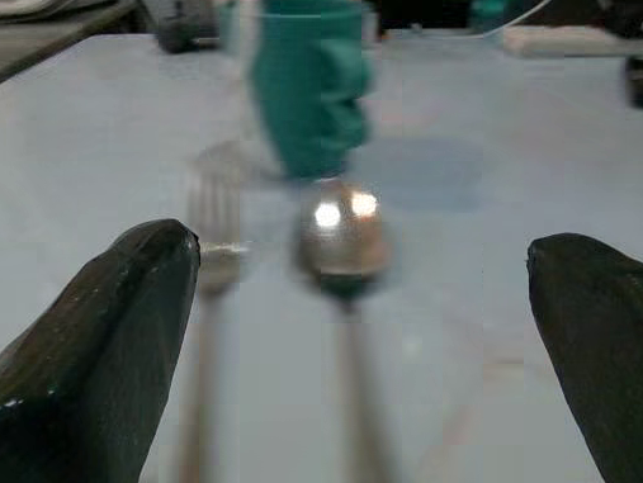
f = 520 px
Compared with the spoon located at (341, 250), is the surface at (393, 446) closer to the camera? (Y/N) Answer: Y
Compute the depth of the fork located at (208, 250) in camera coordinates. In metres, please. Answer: That's 0.244 m.
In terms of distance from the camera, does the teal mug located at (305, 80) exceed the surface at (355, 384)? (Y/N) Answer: Y
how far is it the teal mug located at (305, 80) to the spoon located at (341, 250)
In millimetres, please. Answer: That's roughly 95 mm.
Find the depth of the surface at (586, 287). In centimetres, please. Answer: Around 8.1 cm.
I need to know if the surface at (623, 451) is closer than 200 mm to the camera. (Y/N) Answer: Y
